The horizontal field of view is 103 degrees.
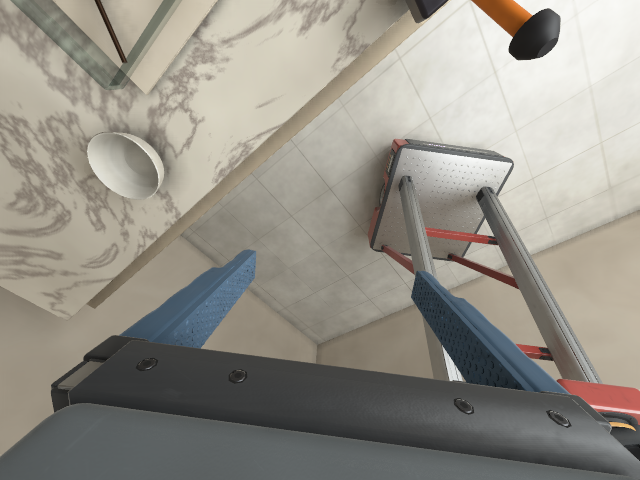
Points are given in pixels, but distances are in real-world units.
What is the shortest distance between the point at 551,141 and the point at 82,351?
2310 millimetres

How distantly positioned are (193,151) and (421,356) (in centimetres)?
171.3

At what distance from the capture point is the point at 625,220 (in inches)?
55.78

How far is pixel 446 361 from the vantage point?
0.651 metres

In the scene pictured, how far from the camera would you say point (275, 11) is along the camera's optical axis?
352 millimetres

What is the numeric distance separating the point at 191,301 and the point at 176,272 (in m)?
1.639

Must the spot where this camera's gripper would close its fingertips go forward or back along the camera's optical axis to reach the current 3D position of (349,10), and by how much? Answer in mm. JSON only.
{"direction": "forward", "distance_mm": 141}

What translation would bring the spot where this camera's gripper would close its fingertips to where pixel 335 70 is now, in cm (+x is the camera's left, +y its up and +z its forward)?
(-1.2, 28.6, 18.0)

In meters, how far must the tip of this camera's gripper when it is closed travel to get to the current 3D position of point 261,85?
0.353

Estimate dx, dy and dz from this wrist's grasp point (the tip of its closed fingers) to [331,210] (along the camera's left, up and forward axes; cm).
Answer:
(-5.8, 20.6, 131.9)

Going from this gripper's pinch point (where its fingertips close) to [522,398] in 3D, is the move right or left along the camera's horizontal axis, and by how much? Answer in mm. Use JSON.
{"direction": "right", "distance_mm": 44}

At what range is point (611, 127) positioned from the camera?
3.921 feet

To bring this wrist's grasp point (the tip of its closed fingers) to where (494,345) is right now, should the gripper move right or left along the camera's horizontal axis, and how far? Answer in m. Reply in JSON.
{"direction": "right", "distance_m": 0.065}

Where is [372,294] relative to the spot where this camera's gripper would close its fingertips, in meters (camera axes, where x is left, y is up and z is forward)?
(-0.383, -0.382, 1.694)

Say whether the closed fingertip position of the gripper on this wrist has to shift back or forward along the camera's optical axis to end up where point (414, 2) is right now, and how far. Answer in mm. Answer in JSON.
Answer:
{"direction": "forward", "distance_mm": 90}

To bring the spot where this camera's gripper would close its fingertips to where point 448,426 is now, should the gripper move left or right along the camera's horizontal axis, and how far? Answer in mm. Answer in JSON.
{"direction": "right", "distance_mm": 18}

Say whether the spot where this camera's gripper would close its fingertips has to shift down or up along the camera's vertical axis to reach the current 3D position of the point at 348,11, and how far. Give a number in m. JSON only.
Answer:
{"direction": "up", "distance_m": 0.342}

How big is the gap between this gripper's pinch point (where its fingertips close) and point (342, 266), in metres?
1.573

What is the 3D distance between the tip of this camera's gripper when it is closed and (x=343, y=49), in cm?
35.0

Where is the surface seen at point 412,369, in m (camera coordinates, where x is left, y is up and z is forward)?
(-0.585, -0.819, 1.598)
